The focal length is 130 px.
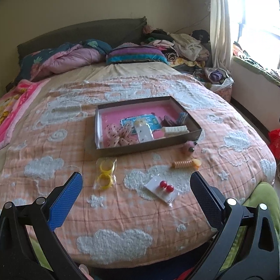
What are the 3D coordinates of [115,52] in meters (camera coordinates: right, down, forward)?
(-0.240, -0.868, 1.083)

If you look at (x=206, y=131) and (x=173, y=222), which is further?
(x=206, y=131)

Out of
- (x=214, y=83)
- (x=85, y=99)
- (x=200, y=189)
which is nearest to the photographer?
(x=200, y=189)

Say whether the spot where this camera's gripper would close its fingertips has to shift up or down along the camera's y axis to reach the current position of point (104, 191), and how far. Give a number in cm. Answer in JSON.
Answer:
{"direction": "down", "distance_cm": 8.2}

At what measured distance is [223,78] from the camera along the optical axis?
4.244 ft

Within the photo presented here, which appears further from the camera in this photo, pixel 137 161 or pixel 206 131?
pixel 206 131

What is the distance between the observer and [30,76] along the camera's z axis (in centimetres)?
85.9

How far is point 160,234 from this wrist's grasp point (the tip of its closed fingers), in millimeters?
189

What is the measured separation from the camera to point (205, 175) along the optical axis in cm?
30.5

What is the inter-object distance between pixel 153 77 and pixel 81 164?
702 millimetres

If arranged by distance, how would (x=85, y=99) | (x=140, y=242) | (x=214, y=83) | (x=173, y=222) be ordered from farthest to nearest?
(x=214, y=83), (x=85, y=99), (x=173, y=222), (x=140, y=242)

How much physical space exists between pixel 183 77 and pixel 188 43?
3.749 feet

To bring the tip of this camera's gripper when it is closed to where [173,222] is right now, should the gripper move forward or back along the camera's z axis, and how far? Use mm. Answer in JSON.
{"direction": "forward", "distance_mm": 100}

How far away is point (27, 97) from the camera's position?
63.1 centimetres

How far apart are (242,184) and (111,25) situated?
7.485 ft

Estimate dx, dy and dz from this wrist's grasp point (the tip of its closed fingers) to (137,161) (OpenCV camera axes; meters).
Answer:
(-0.001, 0.021, 0.200)

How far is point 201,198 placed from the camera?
8.8cm

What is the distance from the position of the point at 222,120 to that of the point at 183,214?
1.338ft

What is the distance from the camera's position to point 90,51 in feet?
3.45

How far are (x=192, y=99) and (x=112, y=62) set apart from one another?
90.1 centimetres

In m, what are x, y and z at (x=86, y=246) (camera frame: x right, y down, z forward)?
(-0.105, 0.215, 0.187)

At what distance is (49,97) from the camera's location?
617mm

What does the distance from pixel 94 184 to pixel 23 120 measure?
0.56 metres

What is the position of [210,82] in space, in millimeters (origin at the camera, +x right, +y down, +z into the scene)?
(872, -693, 1348)

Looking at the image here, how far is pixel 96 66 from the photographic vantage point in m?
1.11

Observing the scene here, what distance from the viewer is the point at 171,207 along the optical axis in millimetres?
251

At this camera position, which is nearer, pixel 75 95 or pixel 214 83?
pixel 75 95
